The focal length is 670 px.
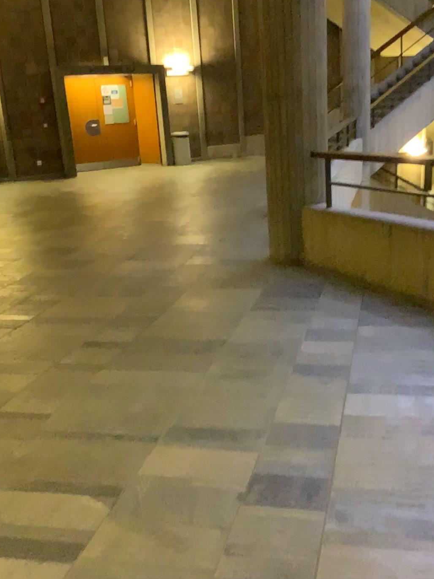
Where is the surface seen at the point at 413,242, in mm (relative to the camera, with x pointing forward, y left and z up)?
(4457, -1317, 312)

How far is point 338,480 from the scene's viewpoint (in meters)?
2.46

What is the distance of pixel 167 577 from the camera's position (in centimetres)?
202

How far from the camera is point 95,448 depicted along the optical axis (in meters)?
2.86

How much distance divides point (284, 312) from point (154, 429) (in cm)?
172

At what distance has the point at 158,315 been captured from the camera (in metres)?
4.52

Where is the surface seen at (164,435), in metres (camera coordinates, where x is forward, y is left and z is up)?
(2.92, 0.23, -0.64)

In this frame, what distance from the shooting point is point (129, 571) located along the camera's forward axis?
206 cm

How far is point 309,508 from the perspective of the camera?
2.31 meters

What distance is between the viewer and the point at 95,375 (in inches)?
142

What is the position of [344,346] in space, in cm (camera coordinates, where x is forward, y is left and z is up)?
(378, -72, -33)

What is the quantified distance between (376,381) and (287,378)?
445mm

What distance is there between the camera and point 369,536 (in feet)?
6.96

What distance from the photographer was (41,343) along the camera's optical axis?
13.6ft
